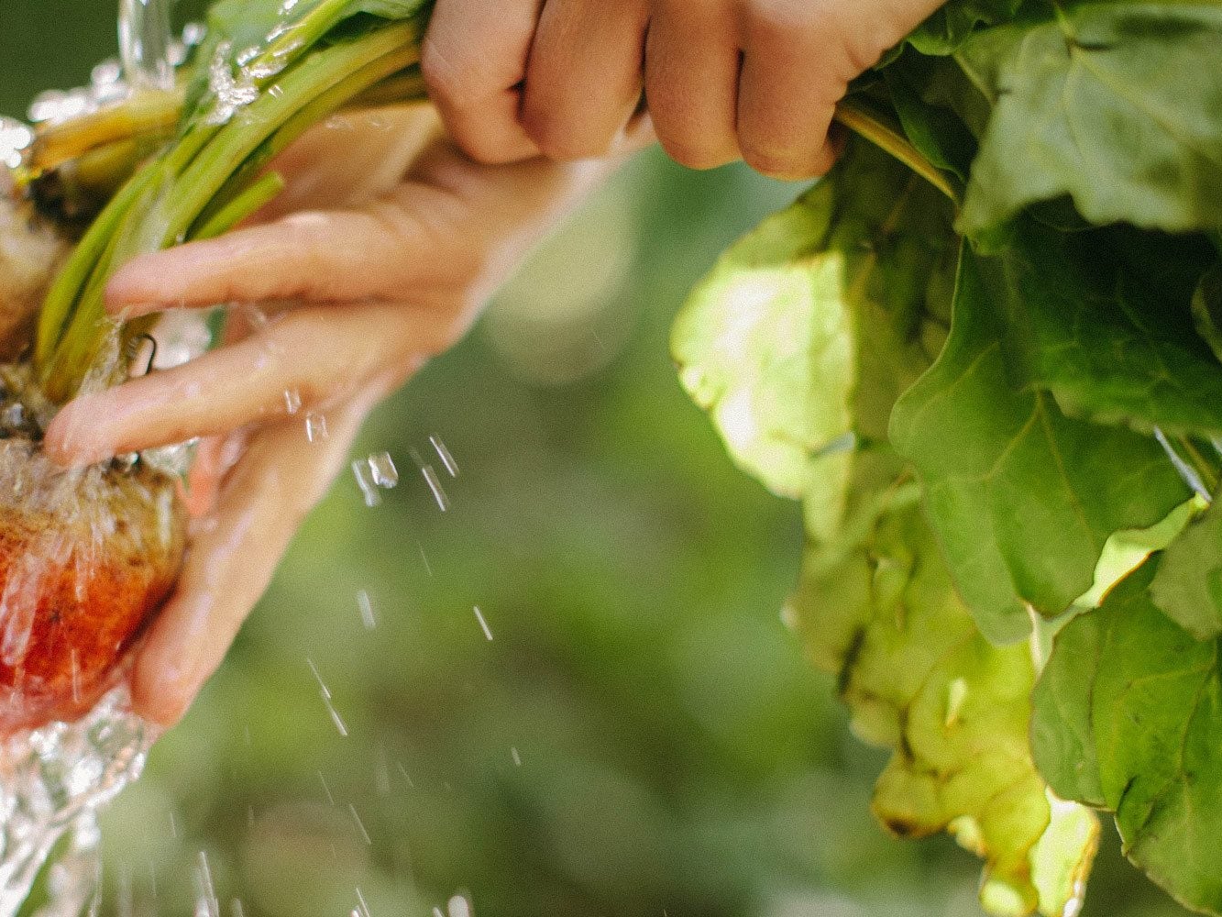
Operator: From the viewpoint of this shot, is the green leaf at <1018, 473> under 20 cm away? (yes/no)
Robot: no
Operator: From the viewpoint of this shot, is the beet root at <3, 576> under 13 cm away? (yes/no)
Robot: no
Operator: From the viewpoint of this shot, is the point at <422, 151> under 60 cm away? (yes/no)
Robot: yes
Operator: From the viewpoint of this shot, is the point at <1050, 359> under 40 cm away? (yes/no)
Robot: yes
